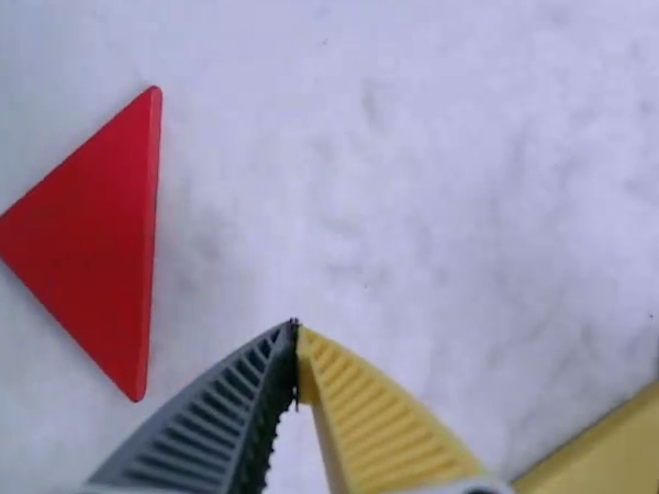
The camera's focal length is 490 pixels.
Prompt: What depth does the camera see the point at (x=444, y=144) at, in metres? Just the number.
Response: 0.153

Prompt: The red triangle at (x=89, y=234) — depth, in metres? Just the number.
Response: 0.143

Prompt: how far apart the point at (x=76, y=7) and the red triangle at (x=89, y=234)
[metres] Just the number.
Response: 0.072

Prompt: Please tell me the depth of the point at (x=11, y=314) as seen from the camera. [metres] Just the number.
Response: 0.154

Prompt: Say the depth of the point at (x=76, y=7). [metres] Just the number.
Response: 0.154

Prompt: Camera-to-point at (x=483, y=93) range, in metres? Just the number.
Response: 0.153

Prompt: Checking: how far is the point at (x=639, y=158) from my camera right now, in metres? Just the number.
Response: 0.153

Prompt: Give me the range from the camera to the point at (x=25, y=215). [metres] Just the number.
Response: 0.143

